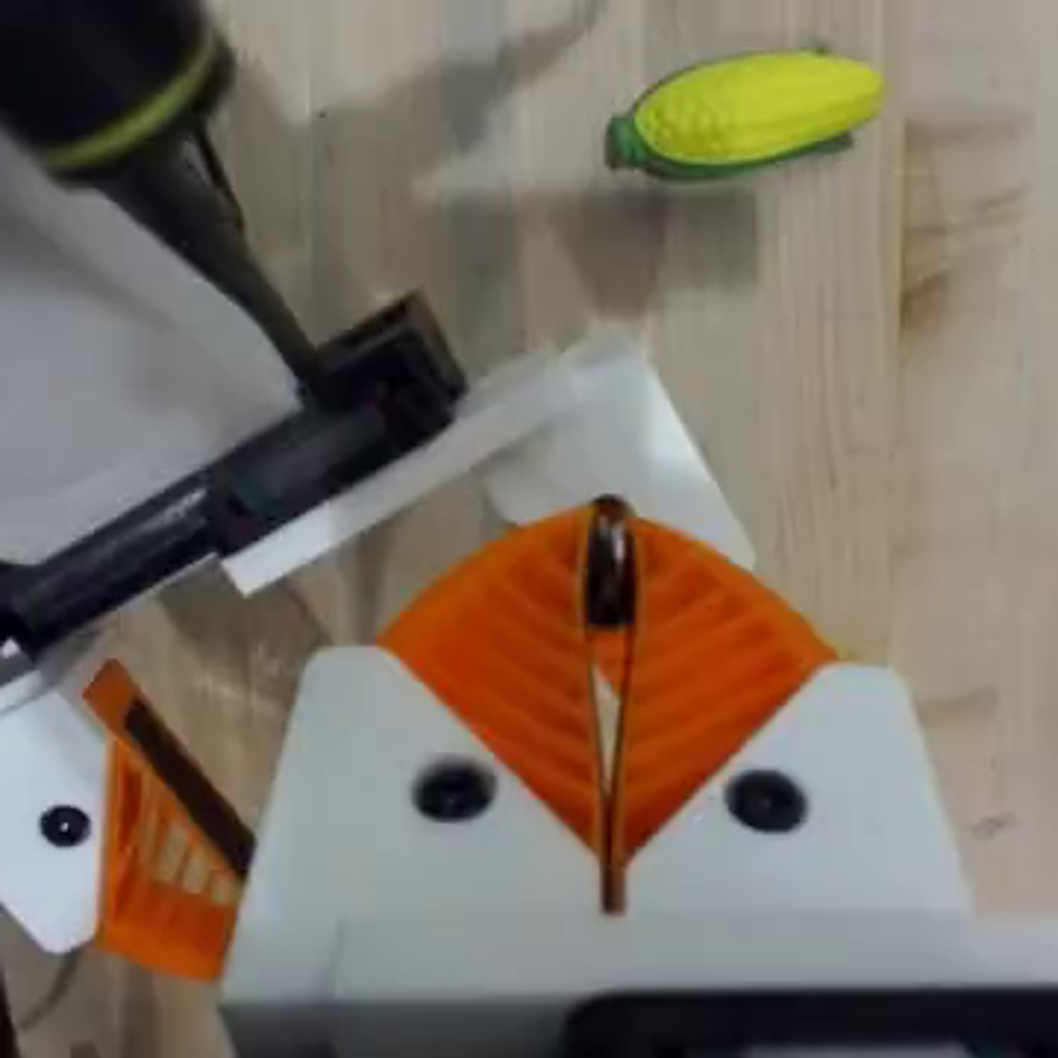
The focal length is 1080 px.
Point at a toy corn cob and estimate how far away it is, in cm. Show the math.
Position in the image: (756, 110)
Endpoints: (605, 141), (882, 86)
Size in the image = sqrt((882 - 605)^2 + (141 - 86)^2) = 282 px
Actual size: about 9.3 cm
Distance from the camera = focal length * actual size / size in the image = 1080 * 9.3 / 282 = 35.6 cm
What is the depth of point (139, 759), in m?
0.226
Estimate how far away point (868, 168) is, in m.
0.380
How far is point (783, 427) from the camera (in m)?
0.401
